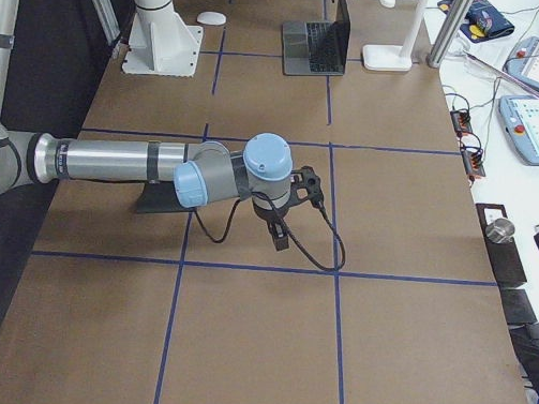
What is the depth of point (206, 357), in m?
0.90
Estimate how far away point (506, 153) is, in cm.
134.7
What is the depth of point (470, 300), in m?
0.97
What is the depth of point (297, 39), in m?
1.51
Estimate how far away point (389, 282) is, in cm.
99.6
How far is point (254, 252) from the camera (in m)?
1.04
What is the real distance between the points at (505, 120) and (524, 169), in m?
0.20
